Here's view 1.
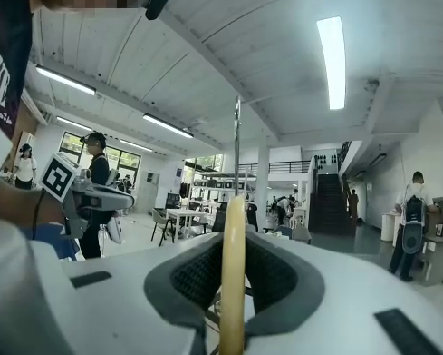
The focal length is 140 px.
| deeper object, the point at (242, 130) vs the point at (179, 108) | The point at (242, 130) |
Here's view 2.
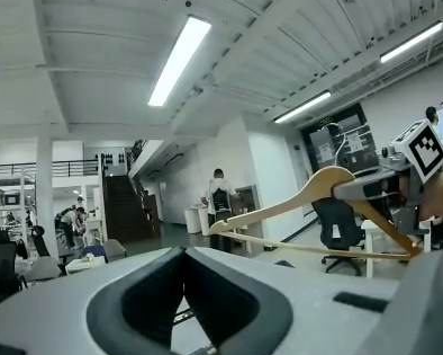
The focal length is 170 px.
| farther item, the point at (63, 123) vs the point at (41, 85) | The point at (63, 123) |
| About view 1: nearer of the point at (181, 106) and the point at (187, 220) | The point at (181, 106) |
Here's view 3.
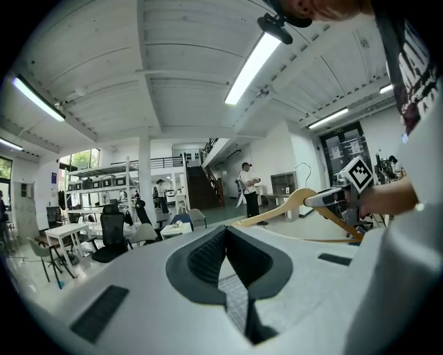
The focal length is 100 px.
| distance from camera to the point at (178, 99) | 1.5 m |
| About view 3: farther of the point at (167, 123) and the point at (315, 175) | The point at (315, 175) |
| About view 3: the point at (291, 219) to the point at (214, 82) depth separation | 1.0 m |
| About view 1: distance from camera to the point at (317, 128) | 2.4 m |
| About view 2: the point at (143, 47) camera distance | 1.3 m |
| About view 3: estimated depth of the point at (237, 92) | 1.2 m |
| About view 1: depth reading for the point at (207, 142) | 3.8 m |
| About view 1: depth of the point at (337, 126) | 2.1 m |
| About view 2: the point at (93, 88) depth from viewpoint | 1.6 m |
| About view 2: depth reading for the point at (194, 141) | 4.5 m |
